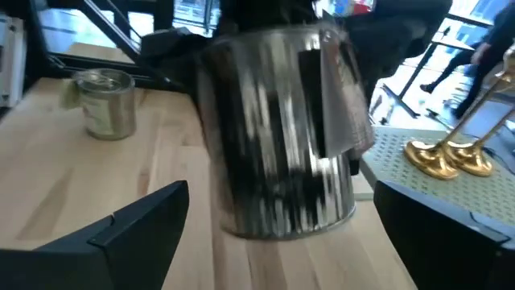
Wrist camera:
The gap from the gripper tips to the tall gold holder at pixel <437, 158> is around 28.6 cm.
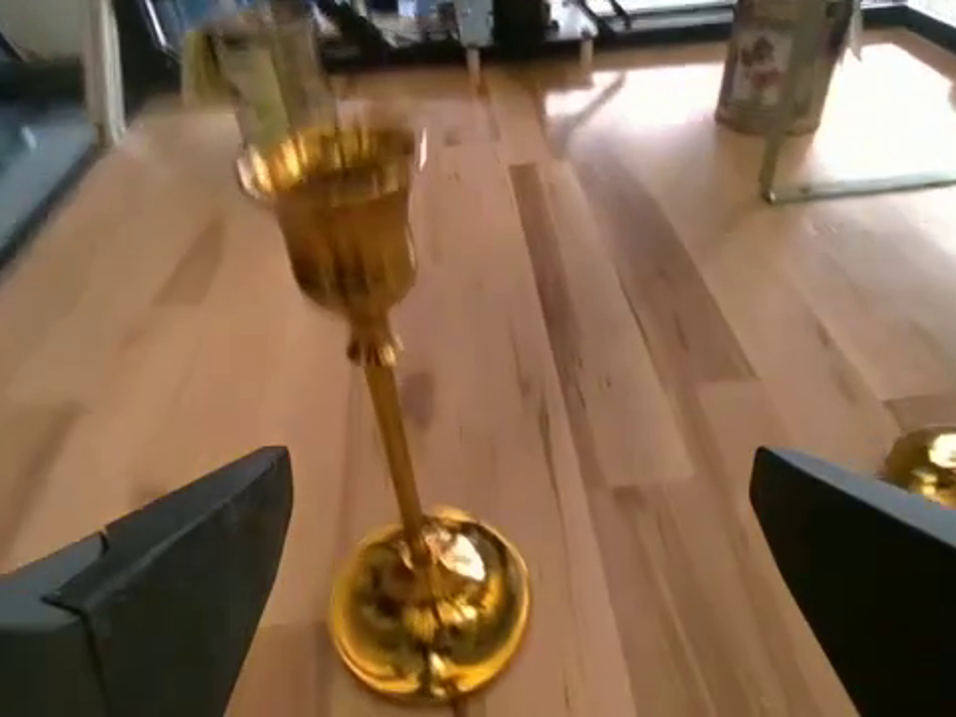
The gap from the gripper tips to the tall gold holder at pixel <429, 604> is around 11.0 cm.
